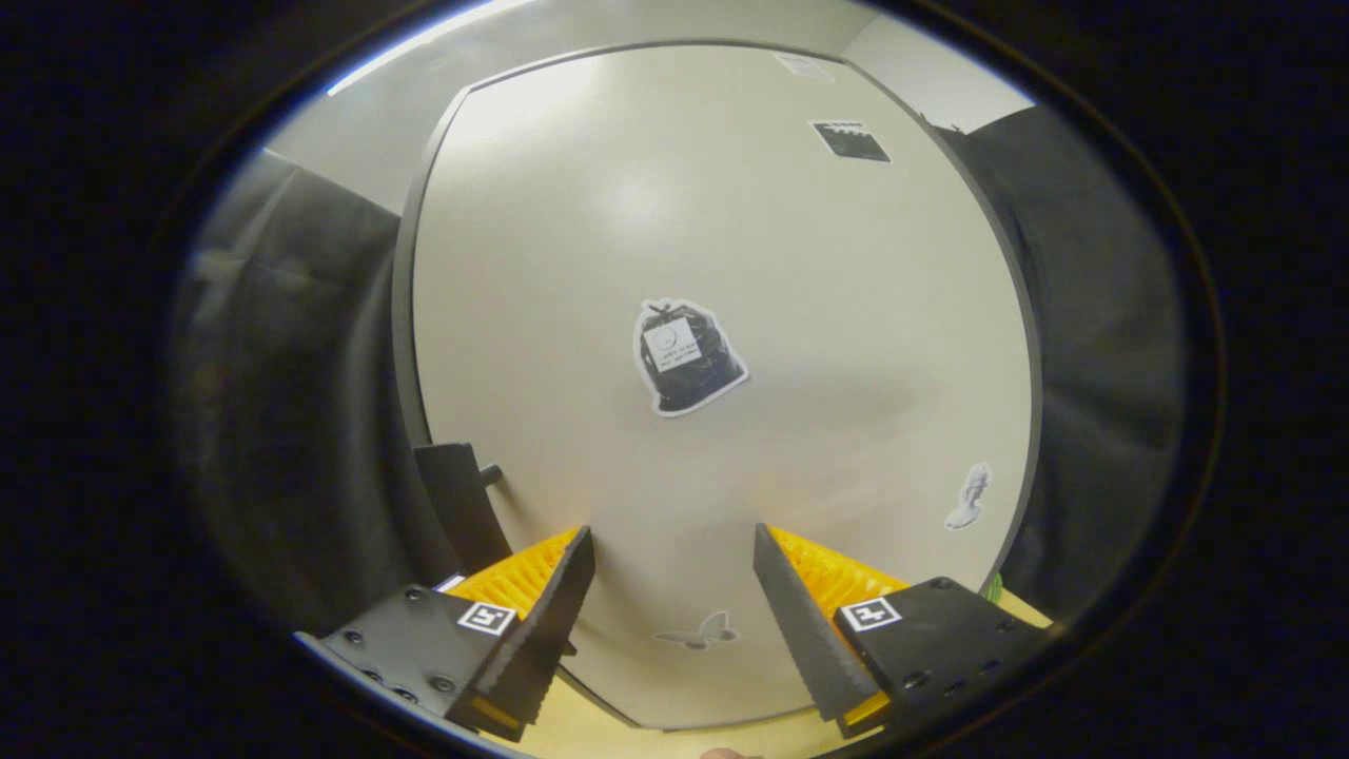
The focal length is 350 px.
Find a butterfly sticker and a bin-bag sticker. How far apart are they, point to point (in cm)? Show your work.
Butterfly sticker: at (701, 640), depth ≈ 13.8 cm
Bin-bag sticker: at (687, 355), depth ≈ 12.9 cm
Gap in the image plane ≈ 16.7 cm
Depth gap = 13.8 - 12.9 = 0.9 cm
Straight-line distance = √(gap in the image plane² + depth gap²) = √(16.7² + 0.9²) = 16.7 cm
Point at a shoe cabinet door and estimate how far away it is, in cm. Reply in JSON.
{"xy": [727, 264], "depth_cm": 12.7}
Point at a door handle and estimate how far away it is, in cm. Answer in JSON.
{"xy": [461, 504], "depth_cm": 9.8}
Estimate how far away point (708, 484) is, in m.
0.132
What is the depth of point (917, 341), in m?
0.126
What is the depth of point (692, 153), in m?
0.126
